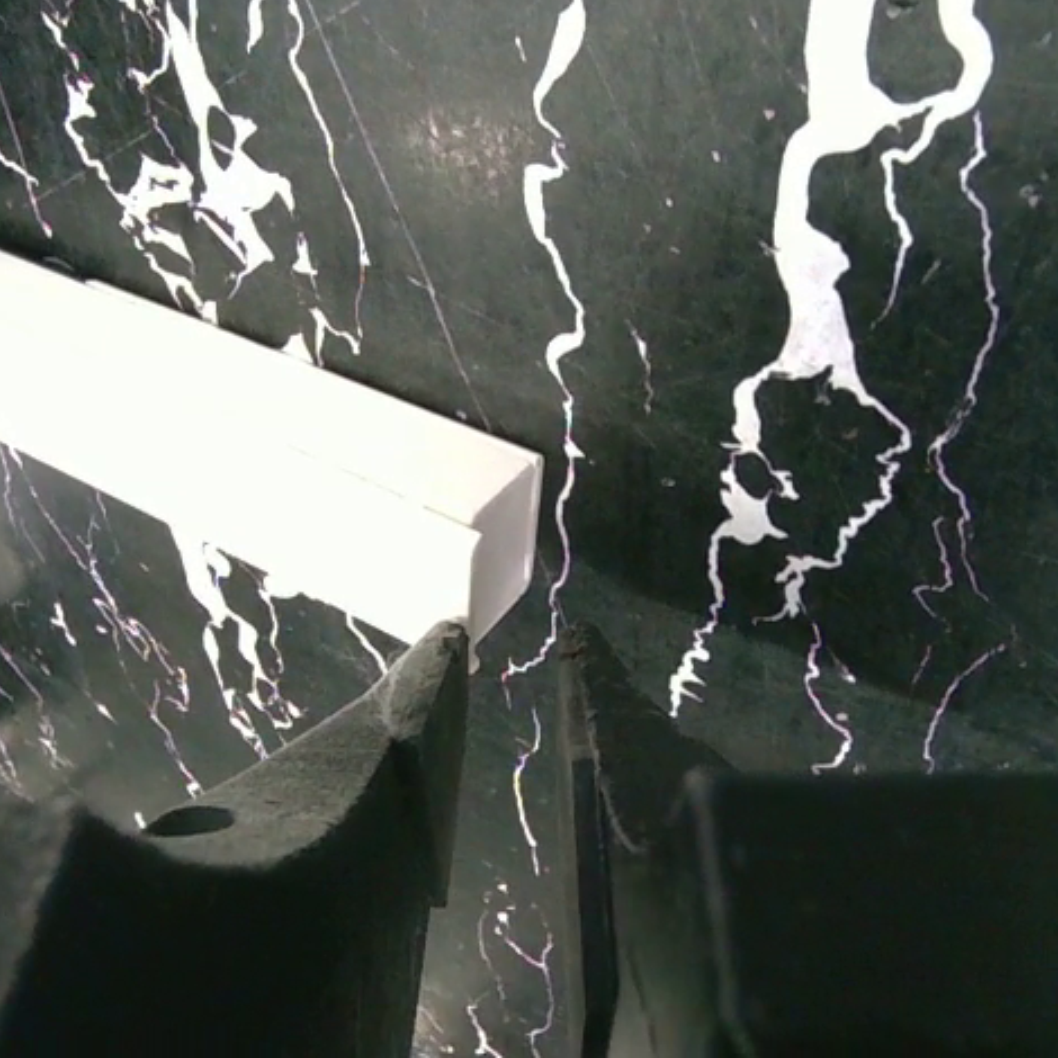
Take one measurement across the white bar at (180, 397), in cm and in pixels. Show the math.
Physical size ~ 3.5 cm
Edge pixels: (137, 507), (208, 327)
Size in the image = sqrt((208 - 137)**2 + (507 - 327)**2) = 193 px
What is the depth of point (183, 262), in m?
0.175
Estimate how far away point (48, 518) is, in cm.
25.4
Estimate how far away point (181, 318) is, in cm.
17.8
